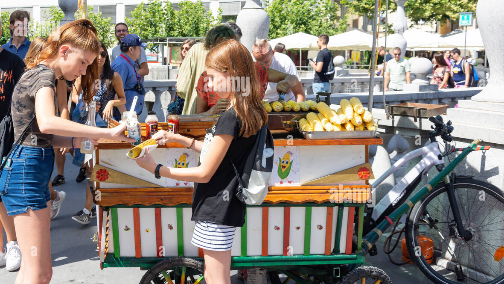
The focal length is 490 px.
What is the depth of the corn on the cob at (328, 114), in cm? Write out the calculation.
Edges: (317, 103), (340, 123)
Real span: about 22.4 cm
Span in pixels = sqrt((340 - 317)^2 + (123 - 103)^2) = 30 px
Distance = focal length * real span / span in pixels = 490 * 22.4 / 30 = 365.9 cm
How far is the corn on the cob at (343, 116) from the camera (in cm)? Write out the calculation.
Edges: (337, 109), (346, 123)
Real span: about 11.1 cm
Span in pixels = sqrt((346 - 337)^2 + (123 - 109)^2) = 17 px
Distance = focal length * real span / span in pixels = 490 * 11.1 / 17 = 319.9 cm
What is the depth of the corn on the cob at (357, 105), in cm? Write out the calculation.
Edges: (352, 97), (361, 114)
Real span: about 13.3 cm
Span in pixels = sqrt((361 - 352)^2 + (114 - 97)^2) = 19 px
Distance = focal length * real span / span in pixels = 490 * 13.3 / 19 = 343.0 cm
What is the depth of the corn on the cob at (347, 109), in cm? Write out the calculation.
Edges: (342, 99), (351, 119)
Real span: about 15.4 cm
Span in pixels = sqrt((351 - 342)^2 + (119 - 99)^2) = 22 px
Distance = focal length * real span / span in pixels = 490 * 15.4 / 22 = 343.0 cm
